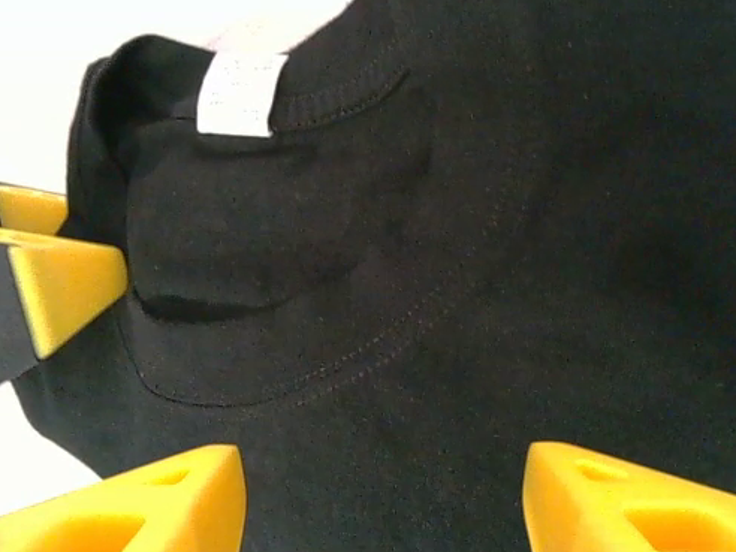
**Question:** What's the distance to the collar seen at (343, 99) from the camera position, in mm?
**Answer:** 162 millimetres

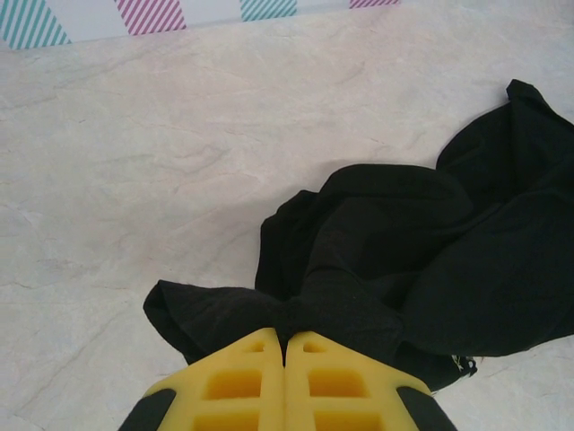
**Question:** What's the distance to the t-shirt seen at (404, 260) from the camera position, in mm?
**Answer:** 355 millimetres

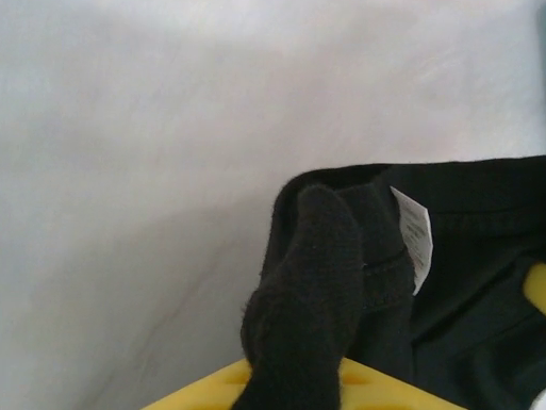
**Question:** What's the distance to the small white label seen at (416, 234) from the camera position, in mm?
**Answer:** 121 millimetres

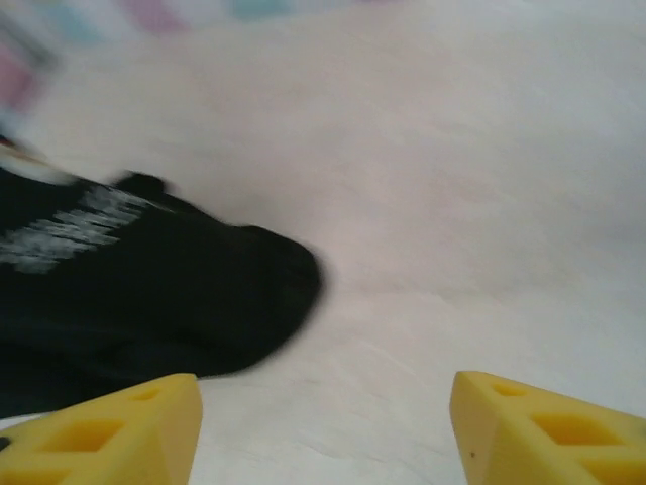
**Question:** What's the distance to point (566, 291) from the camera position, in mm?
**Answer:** 270 millimetres

